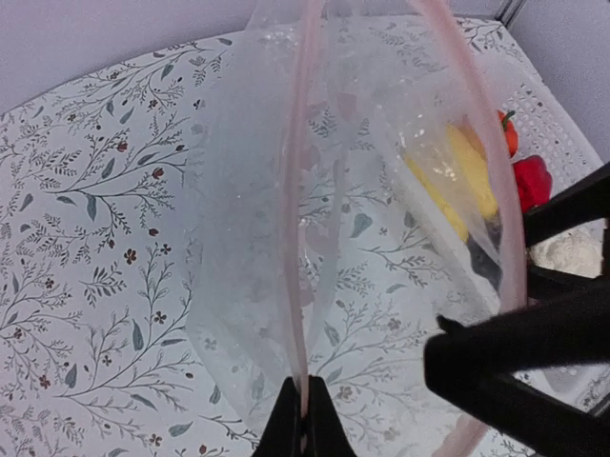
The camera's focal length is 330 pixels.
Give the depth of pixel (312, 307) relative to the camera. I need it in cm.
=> Close to 32.5 centimeters.
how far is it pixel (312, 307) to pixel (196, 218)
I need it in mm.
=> Looks like 159 millimeters.
